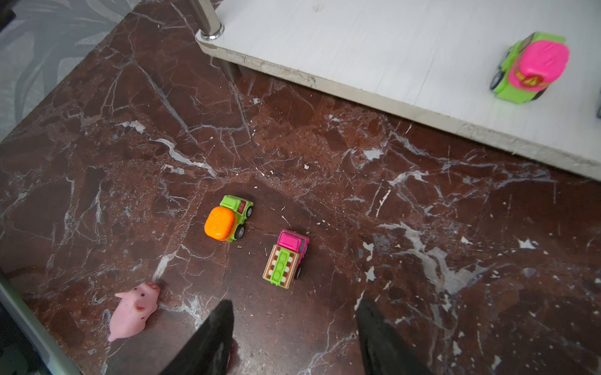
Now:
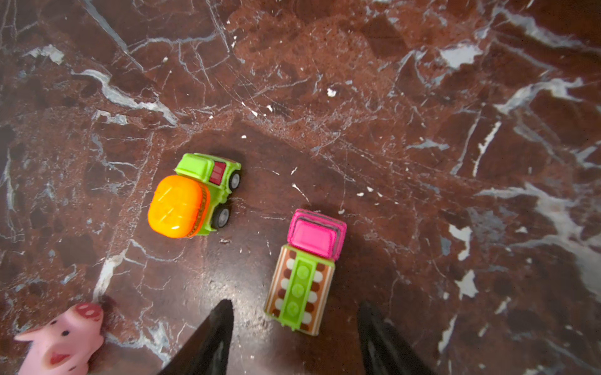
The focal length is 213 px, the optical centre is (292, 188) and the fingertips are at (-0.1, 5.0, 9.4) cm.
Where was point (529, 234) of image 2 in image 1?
[401, 248]
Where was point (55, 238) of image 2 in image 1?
[129, 242]
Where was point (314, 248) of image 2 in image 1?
[289, 246]
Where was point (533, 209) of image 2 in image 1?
[403, 235]
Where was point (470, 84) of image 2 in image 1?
[377, 169]
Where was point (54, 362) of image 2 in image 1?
[138, 308]
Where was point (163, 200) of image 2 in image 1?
[214, 218]
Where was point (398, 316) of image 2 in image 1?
[334, 291]
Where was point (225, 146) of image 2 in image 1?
[244, 192]
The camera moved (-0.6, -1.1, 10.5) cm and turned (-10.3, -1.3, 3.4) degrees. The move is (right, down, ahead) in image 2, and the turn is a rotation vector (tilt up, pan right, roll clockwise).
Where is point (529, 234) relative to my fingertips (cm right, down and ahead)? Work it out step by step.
In image 1: (401, 248)
Lens distortion: small
With the camera's turn undone = (401, 248) rotated by (10.3, 1.3, -3.4) degrees = (406, 202)
Shift in x = 406 - 529 = -123 px
Pixels from centre = 406 - 292 = 114 px
Depth = (focal length * move right - pixels from centre * move ahead) / shift = (213 * (-0.6) - 114 * 10.5) / (-123) = (-127.8 - 1197) / (-123) = -1324.8 / (-123) = 10.8 cm
Right of the camera: about 12.1 cm
Down from the camera: about 2.2 cm
Offset = (right, down, depth) - fingertips = (12.1, 2.2, 10.8) - (-0.1, 5.0, 9.4) = (12.2, -2.8, 1.4) cm
Between the fingers? no
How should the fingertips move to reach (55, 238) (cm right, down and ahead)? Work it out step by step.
In image 1: (129, 242)
Lens distortion: small
With the camera's turn undone = (129, 242) rotated by (10.3, 1.3, -3.4) degrees = (144, 211)
Shift in x = 144 - 55 = 89 px
Pixels from centre = 144 - 292 = -148 px
Depth = (focal length * move right - pixels from centre * move ahead) / shift = (213 * (-0.6) - (-148) * 10.5) / 89 = (-127.8 - (-1554)) / 89 = 1426.2 / 89 = 16.0 cm
Right of the camera: about -17.9 cm
Down from the camera: about 3.5 cm
Offset = (right, down, depth) - fingertips = (-17.9, 3.5, 16.0) - (-0.1, 5.0, 9.4) = (-17.8, -1.5, 6.6) cm
Between the fingers? no
